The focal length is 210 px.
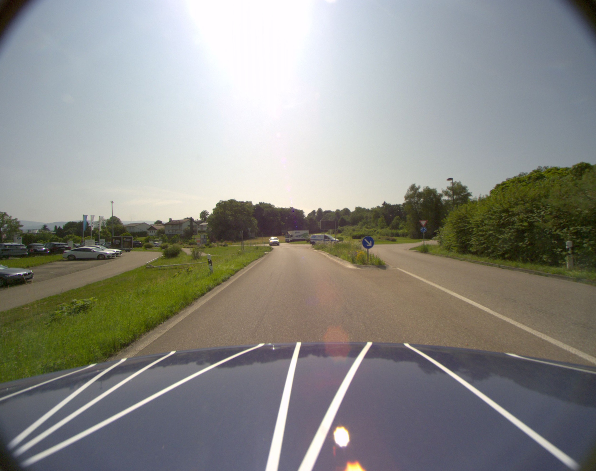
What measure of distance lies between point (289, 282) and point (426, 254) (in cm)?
1445

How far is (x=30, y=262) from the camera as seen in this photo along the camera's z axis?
19833 millimetres

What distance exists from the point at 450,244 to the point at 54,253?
1608 inches

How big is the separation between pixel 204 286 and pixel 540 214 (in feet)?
42.9

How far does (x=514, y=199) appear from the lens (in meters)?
10.3

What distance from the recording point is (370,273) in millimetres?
8717

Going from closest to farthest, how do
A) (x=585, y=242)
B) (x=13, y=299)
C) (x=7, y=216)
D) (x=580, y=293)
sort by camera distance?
(x=580, y=293), (x=585, y=242), (x=13, y=299), (x=7, y=216)

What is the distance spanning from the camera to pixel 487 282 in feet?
24.9

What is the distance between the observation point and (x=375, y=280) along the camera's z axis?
25.3 ft

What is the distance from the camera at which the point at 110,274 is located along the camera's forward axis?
1671 cm

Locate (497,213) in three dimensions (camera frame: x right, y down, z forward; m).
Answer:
(9.44, -1.17, 9.99)

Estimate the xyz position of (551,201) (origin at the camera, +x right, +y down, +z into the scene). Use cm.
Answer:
(993, -144, 822)

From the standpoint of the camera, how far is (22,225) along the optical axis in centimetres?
6387

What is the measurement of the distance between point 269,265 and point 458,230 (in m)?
11.8

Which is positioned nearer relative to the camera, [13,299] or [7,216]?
[13,299]

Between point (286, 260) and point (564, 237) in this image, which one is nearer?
point (564, 237)

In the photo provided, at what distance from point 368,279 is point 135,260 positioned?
27.3 m

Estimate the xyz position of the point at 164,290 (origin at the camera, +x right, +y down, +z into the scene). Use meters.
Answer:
(-4.27, 1.67, 6.65)

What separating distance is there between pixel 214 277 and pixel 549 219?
1309 cm

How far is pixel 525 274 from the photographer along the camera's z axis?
27.0 feet

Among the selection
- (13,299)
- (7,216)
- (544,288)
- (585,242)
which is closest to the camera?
(544,288)

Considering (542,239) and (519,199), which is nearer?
(542,239)

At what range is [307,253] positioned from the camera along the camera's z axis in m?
21.0
